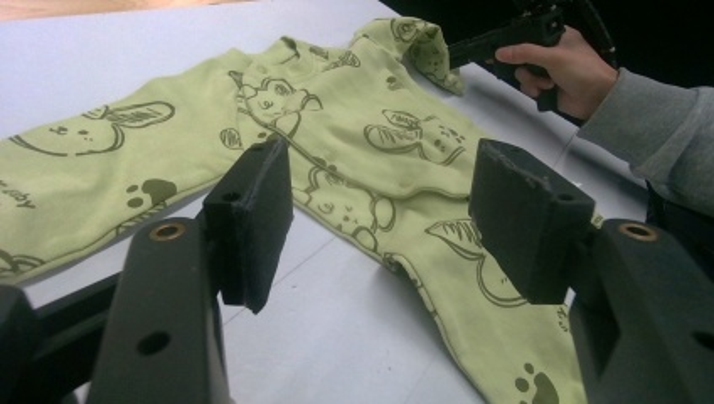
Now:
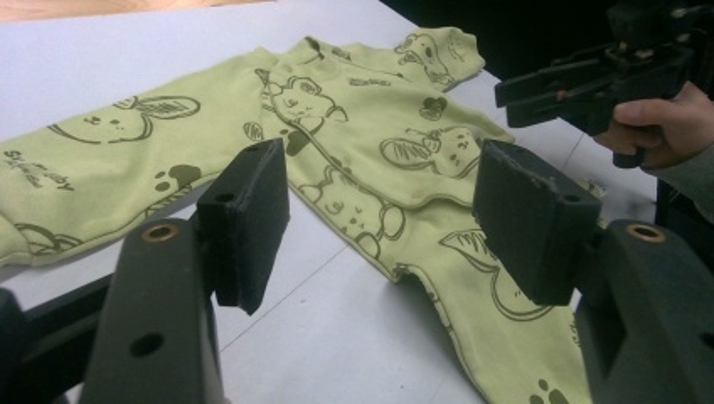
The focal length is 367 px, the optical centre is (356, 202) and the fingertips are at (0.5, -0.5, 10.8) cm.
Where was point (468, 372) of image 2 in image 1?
[454, 355]
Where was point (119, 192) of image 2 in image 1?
[87, 208]
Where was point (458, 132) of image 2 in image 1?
[439, 122]
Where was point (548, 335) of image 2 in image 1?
[534, 320]
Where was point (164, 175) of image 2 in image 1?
[136, 190]
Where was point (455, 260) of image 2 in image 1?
[439, 247]
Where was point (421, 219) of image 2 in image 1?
[409, 208]
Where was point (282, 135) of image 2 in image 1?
[261, 139]
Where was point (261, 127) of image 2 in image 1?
[238, 132]
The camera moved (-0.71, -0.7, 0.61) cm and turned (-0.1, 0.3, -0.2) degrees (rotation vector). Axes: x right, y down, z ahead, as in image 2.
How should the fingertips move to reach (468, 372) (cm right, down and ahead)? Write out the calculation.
Match in image 1: (454, 355)
Lens distortion: small
Without the rotation = (454, 355) rotated by (0.1, -0.3, 0.2) degrees = (451, 354)
Parallax in y = 354 - 372 = -18 px
Pixels from centre = 354 - 202 = 152 px
Depth = (focal length * move down - pixels from centre * move ahead) / parallax = (367 * (-0.7) - 152 * 0.61) / (-18) = (-256.9 - 92.72) / (-18) = -349.62 / (-18) = 19.4 cm
Right of the camera = (x - centre x) * depth / focal length = (468 - 356) * 19.4 / 367 = 5.9 cm
Down from the camera = (y - centre y) * depth / focal length = (372 - 202) * 19.4 / 367 = 9.0 cm
Offset = (right, down, depth) - fingertips = (5.9, 9.0, 19.4) - (0.5, -0.5, 10.8) = (5.4, 9.5, 8.6) cm
Between the fingers? no
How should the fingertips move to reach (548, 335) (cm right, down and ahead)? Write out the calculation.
Match in image 1: (534, 320)
Lens distortion: small
Without the rotation = (534, 320) rotated by (0.1, -0.3, 0.2) degrees = (531, 320)
Parallax in x = 531 - 548 = -17 px
Pixels from centre = 531 - 356 = 175 px
Depth = (focal length * move right - pixels from centre * move ahead) / parallax = (367 * (-0.71) - 175 * 0.61) / (-17) = (-260.57 - 106.75) / (-17) = -367.32 / (-17) = 21.6 cm
Right of the camera: about 11.4 cm
Down from the camera: about 8.0 cm
Offset = (right, down, depth) - fingertips = (11.4, 8.0, 21.6) - (0.5, -0.5, 10.8) = (10.9, 8.5, 10.8) cm
Between the fingers? no
